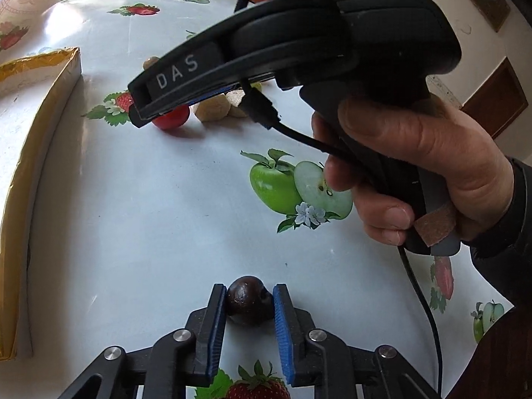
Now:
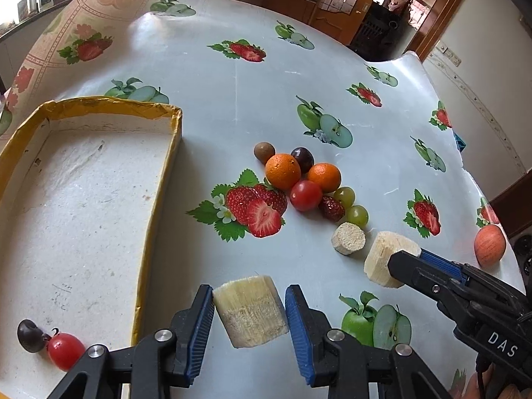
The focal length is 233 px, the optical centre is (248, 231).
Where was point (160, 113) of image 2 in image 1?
[63, 57]
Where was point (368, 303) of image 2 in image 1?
[280, 159]
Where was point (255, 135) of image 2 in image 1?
[145, 58]
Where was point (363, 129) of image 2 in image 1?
hidden
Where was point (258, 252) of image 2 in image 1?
[145, 128]
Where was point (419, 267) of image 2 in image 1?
moved
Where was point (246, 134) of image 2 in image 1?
[137, 59]
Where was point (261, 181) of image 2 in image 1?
hidden
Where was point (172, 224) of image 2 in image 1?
[67, 126]
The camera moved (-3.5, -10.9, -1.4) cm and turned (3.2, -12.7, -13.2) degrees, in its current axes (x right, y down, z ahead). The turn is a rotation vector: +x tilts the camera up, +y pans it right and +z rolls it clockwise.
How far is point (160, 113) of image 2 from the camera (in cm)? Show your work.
In image 1: (63, 57)
Lens distortion: too large to triangulate
Depth ≈ 20.5 cm
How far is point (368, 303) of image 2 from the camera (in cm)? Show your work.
In image 1: (280, 159)
Lens distortion: too large to triangulate
Depth ≈ 19.6 cm
